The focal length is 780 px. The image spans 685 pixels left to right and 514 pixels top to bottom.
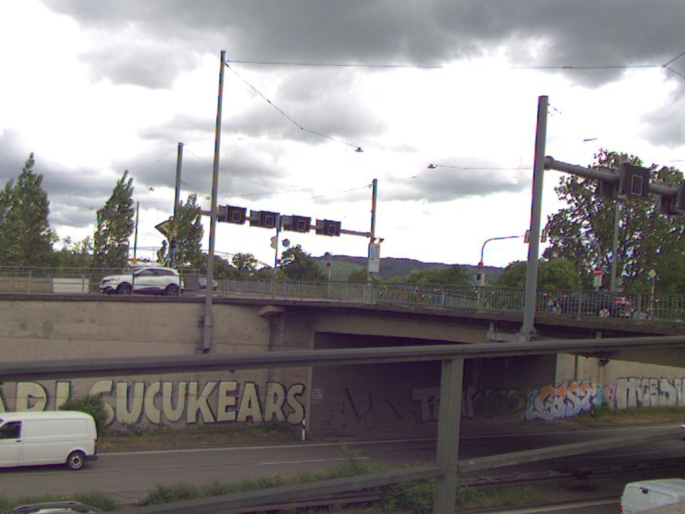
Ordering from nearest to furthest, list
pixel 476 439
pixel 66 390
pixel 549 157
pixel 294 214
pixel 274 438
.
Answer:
pixel 549 157 → pixel 66 390 → pixel 274 438 → pixel 476 439 → pixel 294 214

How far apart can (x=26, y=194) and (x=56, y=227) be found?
534 centimetres

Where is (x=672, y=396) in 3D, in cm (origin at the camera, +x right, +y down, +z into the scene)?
(2572, 1072, 6727)

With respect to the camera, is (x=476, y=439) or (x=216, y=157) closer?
(x=216, y=157)

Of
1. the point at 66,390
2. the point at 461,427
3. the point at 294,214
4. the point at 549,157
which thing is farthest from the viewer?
the point at 294,214

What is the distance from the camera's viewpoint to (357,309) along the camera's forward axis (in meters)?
39.4

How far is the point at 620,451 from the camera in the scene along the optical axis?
136 feet

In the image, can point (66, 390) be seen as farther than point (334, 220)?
No

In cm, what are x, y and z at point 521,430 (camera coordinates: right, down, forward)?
(993, 952, 4661)

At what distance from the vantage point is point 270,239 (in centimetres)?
4049

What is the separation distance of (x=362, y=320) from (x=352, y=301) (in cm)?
110

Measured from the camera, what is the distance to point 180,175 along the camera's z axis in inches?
2240

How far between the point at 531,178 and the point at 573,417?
28.6 meters

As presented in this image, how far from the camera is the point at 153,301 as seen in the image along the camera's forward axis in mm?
36524

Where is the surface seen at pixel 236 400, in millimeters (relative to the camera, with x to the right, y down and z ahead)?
(-5427, 7027, 39460)

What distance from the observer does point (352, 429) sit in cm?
4142

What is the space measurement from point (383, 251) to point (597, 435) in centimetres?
2648

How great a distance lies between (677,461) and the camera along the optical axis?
39013 millimetres

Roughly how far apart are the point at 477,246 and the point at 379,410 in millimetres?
25290

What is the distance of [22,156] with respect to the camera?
4942cm

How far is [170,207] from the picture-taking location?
50500mm

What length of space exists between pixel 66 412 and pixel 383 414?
2235 centimetres

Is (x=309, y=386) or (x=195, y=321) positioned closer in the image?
(x=195, y=321)
